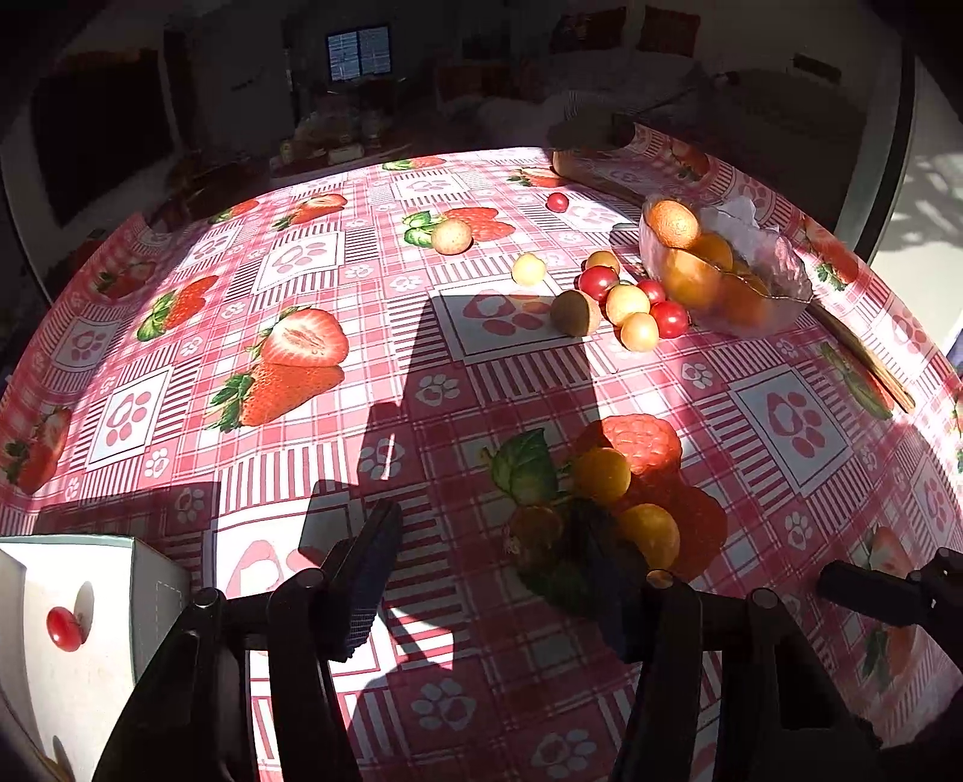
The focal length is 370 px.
[request] Which side of the image centre has room free of the red cherry tomato seen at column 670, row 316, left or right?
[reply] left
[request] To slide the red cherry tomato seen at column 670, row 316 to the nearest side edge of the photo, which way should it move, left or right?
[reply] right
